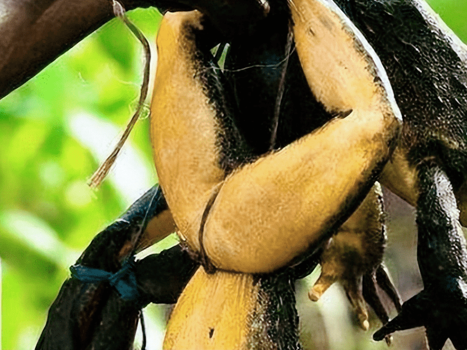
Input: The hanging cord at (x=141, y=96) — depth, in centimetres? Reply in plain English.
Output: Looking through the camera, the hanging cord at (x=141, y=96) is about 95.5 centimetres away.
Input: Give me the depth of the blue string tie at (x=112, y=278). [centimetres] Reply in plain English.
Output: From the viewpoint of this photo, the blue string tie at (x=112, y=278) is 103.1 centimetres away.
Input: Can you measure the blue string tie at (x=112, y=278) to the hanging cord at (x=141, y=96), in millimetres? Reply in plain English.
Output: Measured in 3D, the distance from the blue string tie at (x=112, y=278) to the hanging cord at (x=141, y=96) is 143 millimetres.
